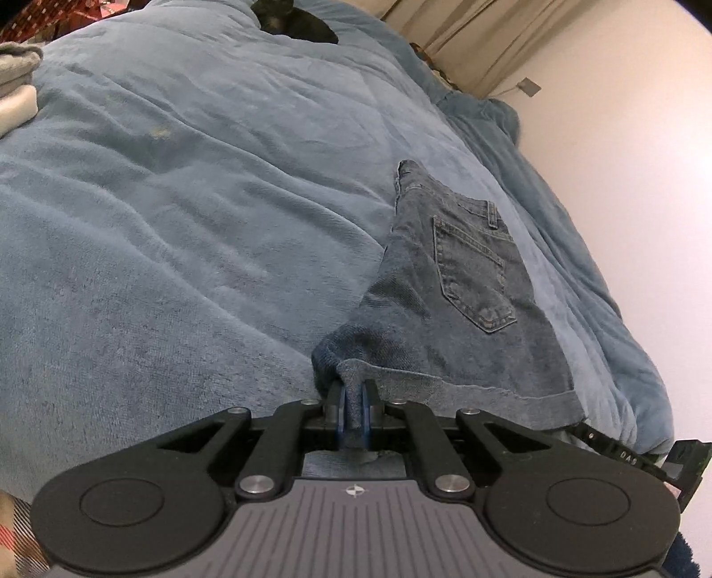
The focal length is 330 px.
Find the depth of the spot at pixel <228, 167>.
roughly 271 mm
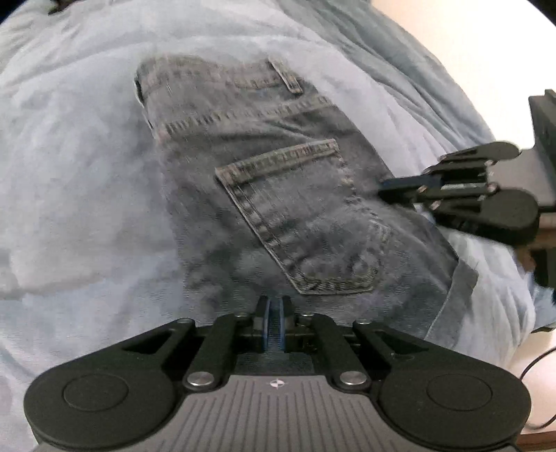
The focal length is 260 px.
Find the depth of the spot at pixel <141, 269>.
roughly 153 mm
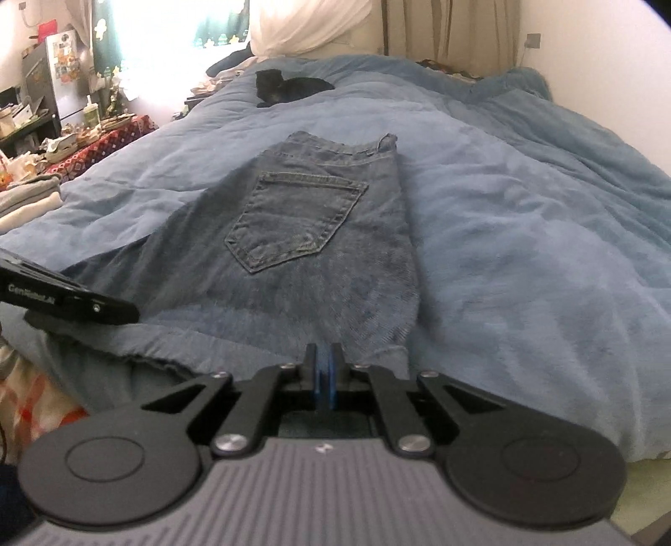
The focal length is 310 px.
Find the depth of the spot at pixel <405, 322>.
roughly 162 mm
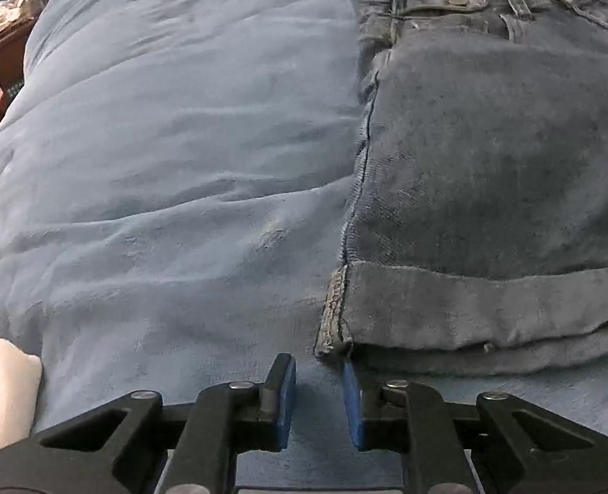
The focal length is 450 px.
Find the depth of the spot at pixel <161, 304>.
roughly 205 mm
